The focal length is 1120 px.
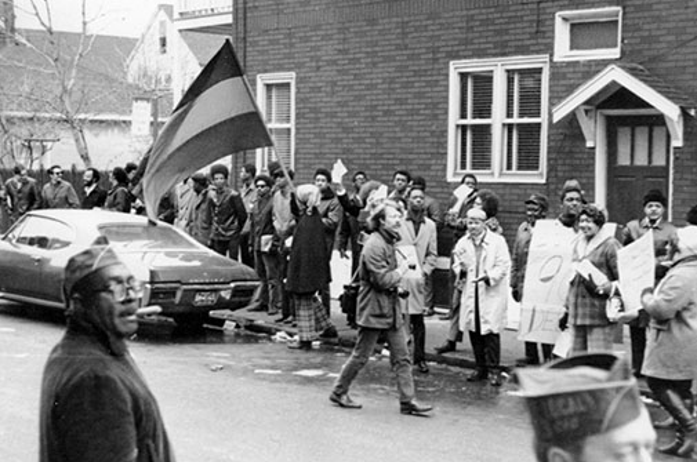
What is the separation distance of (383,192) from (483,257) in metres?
1.11

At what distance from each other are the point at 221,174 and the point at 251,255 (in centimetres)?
116

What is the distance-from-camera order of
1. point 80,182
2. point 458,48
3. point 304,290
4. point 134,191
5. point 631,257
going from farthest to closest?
point 80,182
point 134,191
point 458,48
point 304,290
point 631,257

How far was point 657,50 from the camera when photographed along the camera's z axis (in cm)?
1244

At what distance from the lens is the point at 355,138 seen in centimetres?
1554

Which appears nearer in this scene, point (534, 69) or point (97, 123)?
point (534, 69)

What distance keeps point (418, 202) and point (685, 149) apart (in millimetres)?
3026

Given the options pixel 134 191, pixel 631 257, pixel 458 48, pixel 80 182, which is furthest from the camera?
pixel 80 182

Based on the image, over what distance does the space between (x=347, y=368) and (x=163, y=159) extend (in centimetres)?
215

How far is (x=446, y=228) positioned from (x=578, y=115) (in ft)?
6.90

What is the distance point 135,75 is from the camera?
113 feet

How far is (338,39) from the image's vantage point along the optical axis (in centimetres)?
1572

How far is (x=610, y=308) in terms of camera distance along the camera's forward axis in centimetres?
869

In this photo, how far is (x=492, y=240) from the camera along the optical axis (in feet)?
34.0

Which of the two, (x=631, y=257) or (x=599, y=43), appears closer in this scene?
(x=631, y=257)

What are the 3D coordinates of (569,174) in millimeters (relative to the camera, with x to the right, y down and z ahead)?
(2582, -661, 13197)

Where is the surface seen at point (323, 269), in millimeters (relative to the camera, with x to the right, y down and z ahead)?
(-263, 410, 11874)

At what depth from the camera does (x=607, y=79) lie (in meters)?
12.3

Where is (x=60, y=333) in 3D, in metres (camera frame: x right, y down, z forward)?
(-3.20, 1.13, 12.34)

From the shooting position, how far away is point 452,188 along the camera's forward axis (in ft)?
47.5

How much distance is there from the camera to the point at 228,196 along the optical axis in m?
14.6

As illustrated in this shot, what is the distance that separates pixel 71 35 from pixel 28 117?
4.00 meters

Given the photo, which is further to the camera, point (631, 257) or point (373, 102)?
point (373, 102)
